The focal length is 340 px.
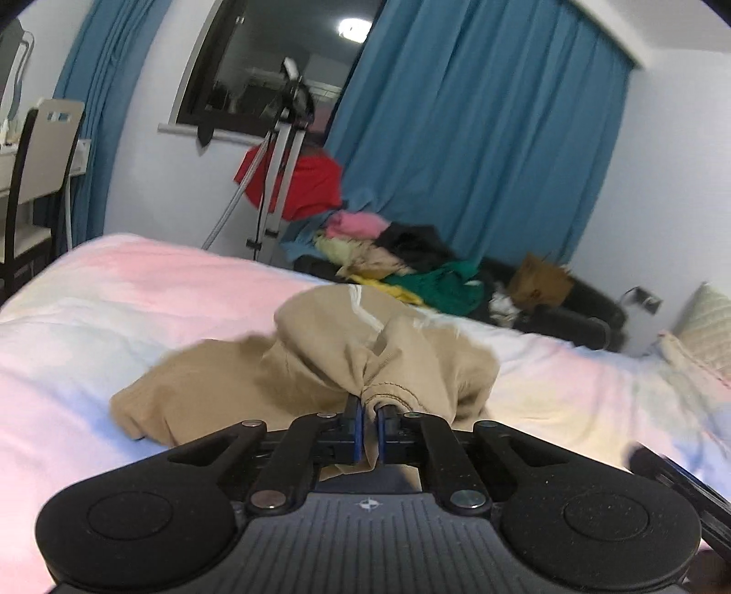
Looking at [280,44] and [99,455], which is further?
[280,44]

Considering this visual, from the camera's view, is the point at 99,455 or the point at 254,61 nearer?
the point at 99,455

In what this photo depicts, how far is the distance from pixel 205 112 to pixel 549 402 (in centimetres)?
171.0

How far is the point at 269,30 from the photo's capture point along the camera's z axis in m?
1.183

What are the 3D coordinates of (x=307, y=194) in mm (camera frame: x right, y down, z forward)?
(-214, -432, 1153)

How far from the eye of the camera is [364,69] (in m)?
1.171

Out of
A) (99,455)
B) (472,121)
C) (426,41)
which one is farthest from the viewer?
(472,121)

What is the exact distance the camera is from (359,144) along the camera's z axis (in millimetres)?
1334

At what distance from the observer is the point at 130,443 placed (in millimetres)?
201

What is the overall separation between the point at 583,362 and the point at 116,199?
1.980 metres

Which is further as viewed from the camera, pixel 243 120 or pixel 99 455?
pixel 243 120

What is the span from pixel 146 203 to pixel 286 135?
3.145 ft

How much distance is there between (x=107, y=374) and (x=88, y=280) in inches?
7.12

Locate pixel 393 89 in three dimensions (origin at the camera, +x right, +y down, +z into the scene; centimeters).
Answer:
(11.4, -97.3, 123.5)

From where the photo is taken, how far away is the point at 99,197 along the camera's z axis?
121.1 centimetres

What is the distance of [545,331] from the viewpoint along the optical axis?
3.840 feet

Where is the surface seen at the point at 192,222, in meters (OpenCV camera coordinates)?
(-0.839, -0.445, 1.442)

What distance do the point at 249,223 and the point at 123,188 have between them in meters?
0.714

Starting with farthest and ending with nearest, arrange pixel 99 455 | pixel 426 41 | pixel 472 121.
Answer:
pixel 472 121 > pixel 426 41 > pixel 99 455

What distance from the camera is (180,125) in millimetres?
1222

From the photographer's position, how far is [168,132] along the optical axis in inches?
47.70

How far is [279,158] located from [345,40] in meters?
0.973

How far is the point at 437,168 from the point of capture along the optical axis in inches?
59.39
